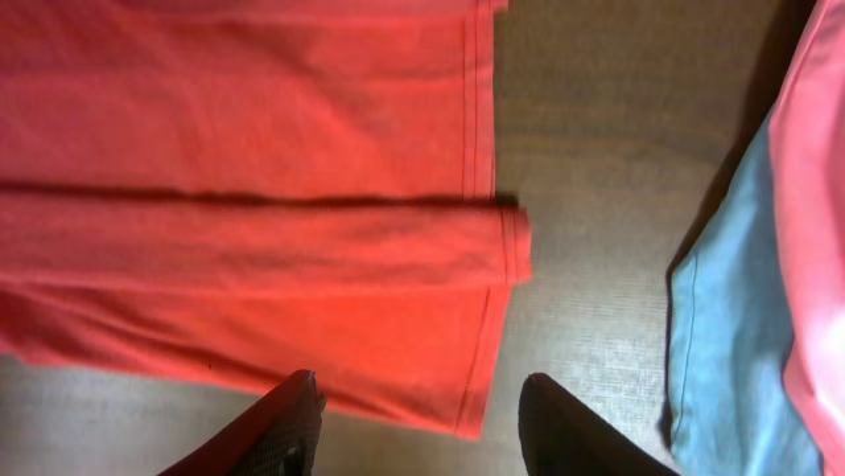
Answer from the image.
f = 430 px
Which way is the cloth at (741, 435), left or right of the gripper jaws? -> Easy: right.
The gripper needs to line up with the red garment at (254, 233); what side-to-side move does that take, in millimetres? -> About 99 millimetres left.
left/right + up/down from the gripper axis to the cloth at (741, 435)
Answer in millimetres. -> Shift 183 millimetres right and 132 millimetres down.
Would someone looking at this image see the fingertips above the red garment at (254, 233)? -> No.
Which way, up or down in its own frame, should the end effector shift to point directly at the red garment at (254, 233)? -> You'd move down.
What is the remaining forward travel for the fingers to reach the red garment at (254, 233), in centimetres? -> 15.9 centimetres or so.
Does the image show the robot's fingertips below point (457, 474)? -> No.
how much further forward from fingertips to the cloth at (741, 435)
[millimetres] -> I'd say 103 millimetres.
